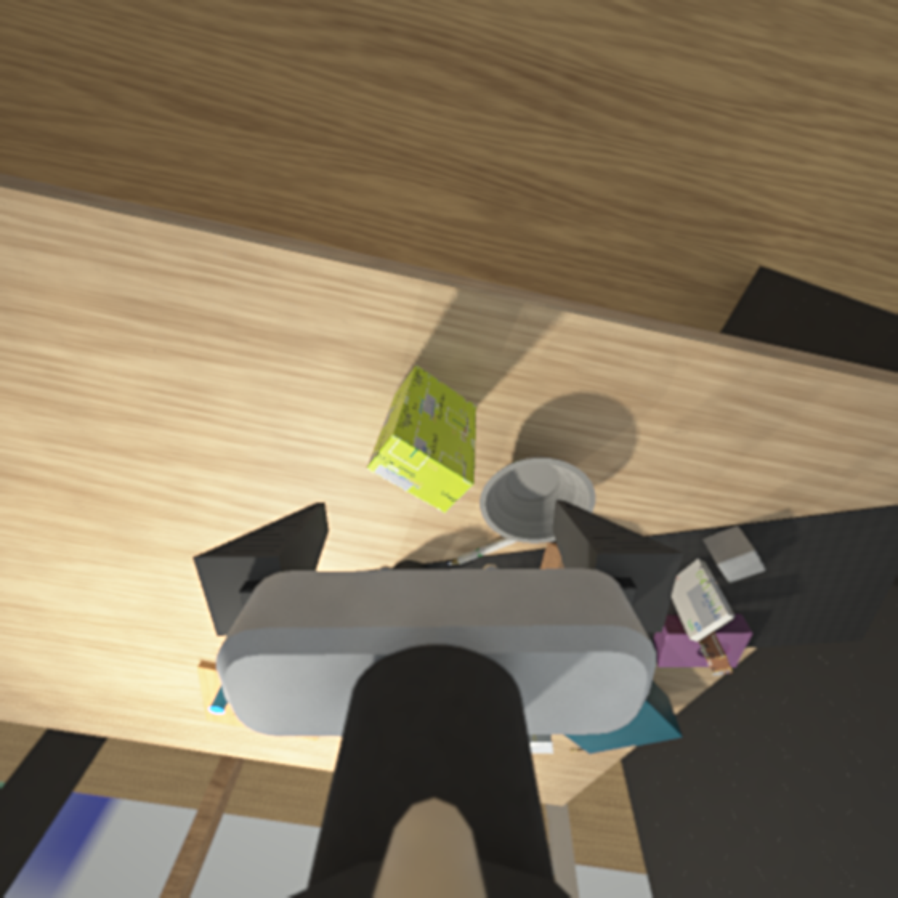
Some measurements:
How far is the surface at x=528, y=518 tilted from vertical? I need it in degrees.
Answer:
35°.
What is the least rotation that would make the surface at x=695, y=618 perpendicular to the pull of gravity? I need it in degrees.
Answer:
90°.
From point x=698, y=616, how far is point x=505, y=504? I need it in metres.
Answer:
0.207 m.
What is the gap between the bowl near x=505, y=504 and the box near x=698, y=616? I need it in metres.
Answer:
0.148 m.
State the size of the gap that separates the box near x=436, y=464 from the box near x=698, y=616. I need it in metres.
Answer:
0.268 m.
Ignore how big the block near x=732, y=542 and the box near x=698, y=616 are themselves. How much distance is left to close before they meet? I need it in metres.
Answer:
0.010 m.
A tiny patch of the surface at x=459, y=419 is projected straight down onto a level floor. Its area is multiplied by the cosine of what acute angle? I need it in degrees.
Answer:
90°.
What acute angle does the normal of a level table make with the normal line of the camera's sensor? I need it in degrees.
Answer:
35°.
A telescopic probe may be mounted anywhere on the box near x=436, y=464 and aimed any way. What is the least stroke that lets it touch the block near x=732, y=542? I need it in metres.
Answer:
0.249 m.
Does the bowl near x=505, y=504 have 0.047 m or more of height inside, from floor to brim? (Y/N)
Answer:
N.
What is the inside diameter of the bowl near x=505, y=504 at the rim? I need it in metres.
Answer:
0.079 m.
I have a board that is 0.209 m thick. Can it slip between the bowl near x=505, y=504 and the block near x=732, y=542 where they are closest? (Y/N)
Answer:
N.
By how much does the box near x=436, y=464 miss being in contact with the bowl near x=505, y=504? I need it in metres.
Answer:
0.033 m.
